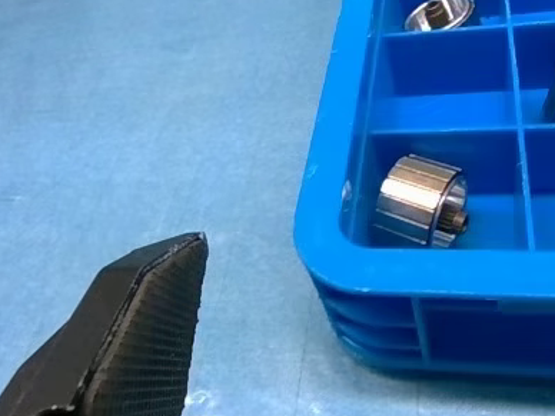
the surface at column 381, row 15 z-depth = 9 in
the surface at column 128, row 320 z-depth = 3 in
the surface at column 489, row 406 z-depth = 7 in
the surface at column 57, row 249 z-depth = 10 in
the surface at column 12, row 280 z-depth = 10 in
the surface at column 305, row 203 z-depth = 6 in
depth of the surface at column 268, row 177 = 10 in
